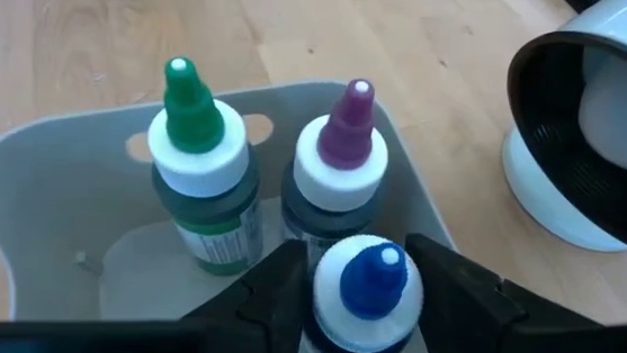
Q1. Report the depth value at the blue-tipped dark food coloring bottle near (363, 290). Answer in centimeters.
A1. Close to 7.6 centimeters.

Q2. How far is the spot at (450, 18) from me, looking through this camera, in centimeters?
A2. 30.9 centimeters from the camera.

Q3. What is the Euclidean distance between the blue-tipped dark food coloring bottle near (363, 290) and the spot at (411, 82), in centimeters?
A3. Somewhere around 21.9 centimeters.

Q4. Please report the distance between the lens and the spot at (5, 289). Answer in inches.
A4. I'd say 6.6 inches.

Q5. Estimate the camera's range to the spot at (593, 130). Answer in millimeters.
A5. It's about 163 millimeters away.

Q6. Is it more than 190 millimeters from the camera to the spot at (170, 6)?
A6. Yes

